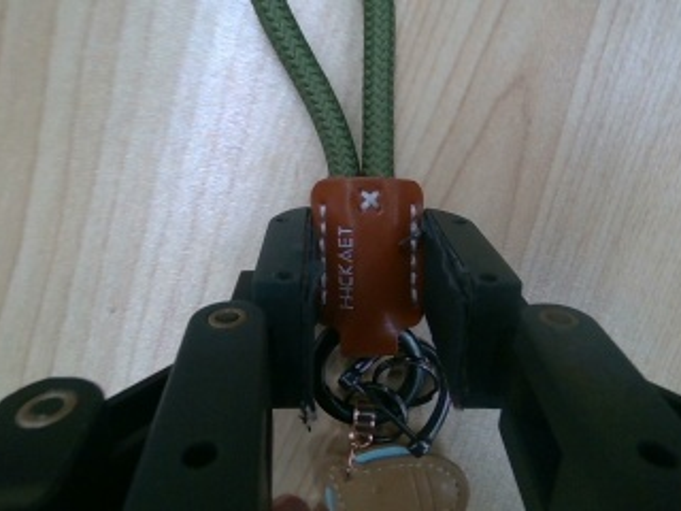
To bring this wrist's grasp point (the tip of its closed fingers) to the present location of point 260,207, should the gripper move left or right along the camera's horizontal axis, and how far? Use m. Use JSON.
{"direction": "left", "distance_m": 0.023}

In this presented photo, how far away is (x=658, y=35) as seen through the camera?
110 mm

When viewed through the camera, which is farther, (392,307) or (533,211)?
(533,211)

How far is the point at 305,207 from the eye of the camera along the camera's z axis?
0.109 metres

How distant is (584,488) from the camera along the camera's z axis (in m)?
0.052

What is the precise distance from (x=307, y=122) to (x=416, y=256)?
0.043 metres

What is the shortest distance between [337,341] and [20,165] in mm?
86

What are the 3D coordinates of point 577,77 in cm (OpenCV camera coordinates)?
(5.7, -4.3, 11.0)

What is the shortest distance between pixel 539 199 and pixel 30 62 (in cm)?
12.5

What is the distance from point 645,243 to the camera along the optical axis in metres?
0.115

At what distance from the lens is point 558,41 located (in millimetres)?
109

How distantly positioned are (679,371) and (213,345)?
0.388ft

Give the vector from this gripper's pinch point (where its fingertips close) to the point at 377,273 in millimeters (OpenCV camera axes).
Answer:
(3, 8, -19)

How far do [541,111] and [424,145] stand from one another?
0.096 ft

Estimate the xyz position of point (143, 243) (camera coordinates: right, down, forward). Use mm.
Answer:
(-48, -3, 111)

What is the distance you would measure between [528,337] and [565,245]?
54mm

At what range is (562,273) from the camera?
11.5cm

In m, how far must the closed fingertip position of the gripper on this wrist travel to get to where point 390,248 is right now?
0.020

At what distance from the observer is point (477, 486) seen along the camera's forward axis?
0.119 meters

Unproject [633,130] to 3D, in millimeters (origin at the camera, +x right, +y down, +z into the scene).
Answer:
(71, -30, 112)

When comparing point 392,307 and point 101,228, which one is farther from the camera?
point 101,228

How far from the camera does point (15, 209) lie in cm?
11.0

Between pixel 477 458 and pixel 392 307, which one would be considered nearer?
pixel 392 307

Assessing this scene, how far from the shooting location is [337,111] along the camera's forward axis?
9.2 centimetres

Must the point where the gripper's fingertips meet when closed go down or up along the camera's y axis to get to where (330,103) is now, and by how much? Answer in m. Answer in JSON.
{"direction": "up", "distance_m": 0.025}
